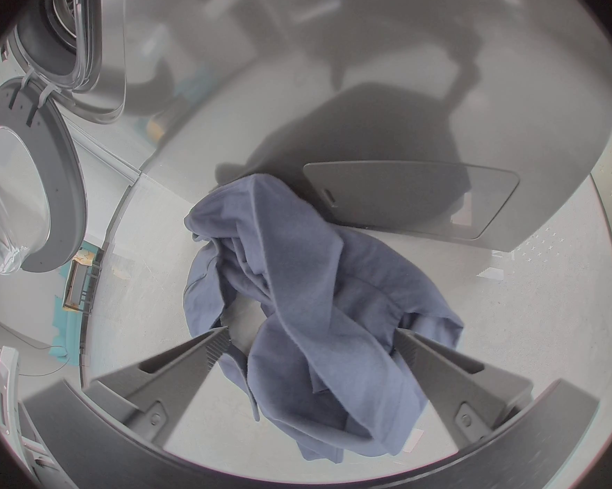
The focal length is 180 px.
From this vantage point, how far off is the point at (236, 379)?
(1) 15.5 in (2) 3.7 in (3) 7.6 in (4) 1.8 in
3
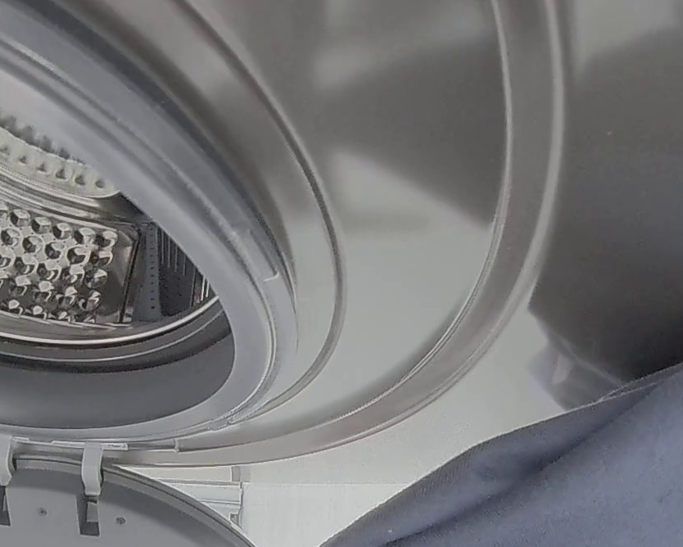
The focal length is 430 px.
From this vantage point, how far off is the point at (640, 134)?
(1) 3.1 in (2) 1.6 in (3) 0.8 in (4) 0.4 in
1
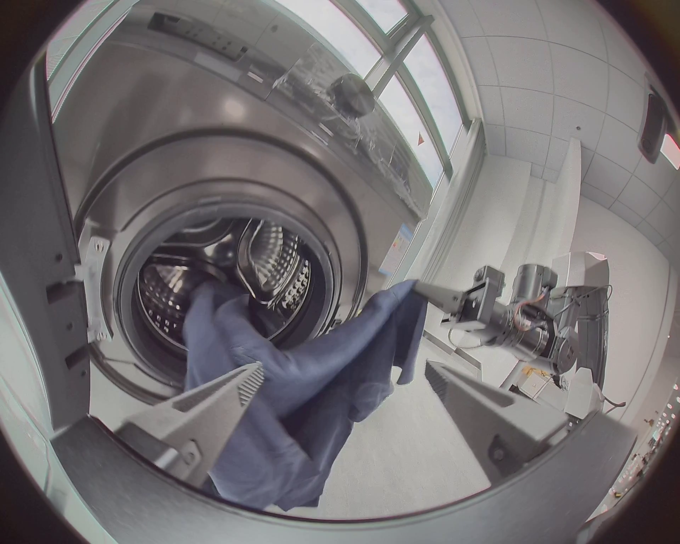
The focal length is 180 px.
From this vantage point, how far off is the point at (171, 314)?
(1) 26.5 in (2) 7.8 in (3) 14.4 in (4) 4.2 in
3
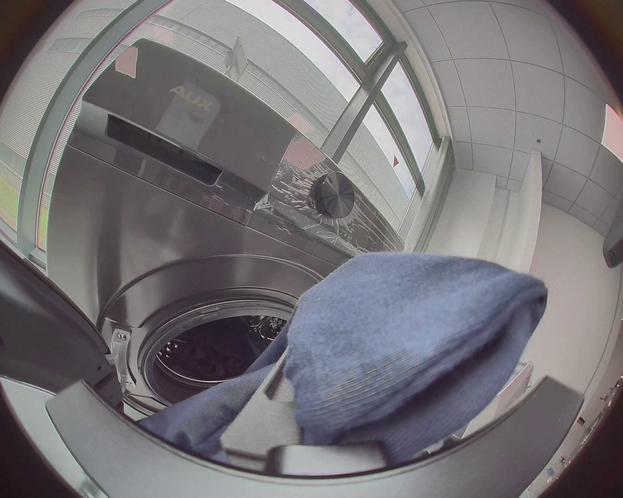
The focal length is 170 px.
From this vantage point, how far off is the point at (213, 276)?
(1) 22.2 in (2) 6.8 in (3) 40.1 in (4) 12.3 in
2
